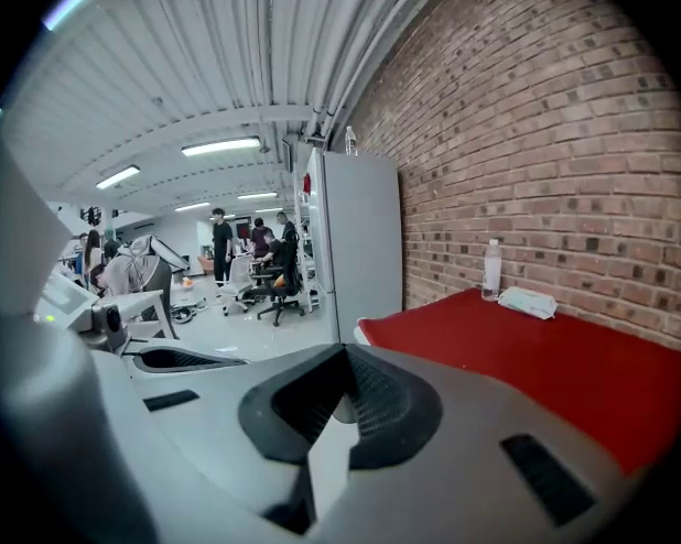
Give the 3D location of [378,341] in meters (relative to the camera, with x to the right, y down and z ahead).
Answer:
(0.096, 0.179, 0.398)

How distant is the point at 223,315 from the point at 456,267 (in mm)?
2946

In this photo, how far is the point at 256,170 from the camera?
3.79m

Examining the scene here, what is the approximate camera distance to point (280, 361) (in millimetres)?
85

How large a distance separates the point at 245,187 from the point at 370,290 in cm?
459.2

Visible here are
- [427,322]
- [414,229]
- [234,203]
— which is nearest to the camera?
[427,322]

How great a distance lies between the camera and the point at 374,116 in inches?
45.44

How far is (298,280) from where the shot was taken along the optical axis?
7.096 feet

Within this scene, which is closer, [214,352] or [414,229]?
[414,229]

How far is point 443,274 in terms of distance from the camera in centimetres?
83.8

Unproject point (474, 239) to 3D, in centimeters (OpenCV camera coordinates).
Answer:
(61.3, -14.6, 62.0)

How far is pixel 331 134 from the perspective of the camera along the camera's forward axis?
91.76 inches

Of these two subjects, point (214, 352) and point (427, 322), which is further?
point (214, 352)

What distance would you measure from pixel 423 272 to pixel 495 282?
53.6 centimetres

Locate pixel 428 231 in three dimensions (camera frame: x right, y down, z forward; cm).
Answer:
(52.9, -24.2, 90.6)

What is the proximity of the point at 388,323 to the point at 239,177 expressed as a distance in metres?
5.13

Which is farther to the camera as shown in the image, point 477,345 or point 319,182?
point 319,182

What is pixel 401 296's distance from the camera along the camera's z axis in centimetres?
118.6

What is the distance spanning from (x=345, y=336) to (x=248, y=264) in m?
2.00

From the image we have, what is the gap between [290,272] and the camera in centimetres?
205.1

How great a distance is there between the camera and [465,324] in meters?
0.41

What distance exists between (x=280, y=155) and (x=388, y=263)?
12.649 feet

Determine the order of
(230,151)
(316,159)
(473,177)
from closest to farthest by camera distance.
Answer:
1. (473,177)
2. (316,159)
3. (230,151)
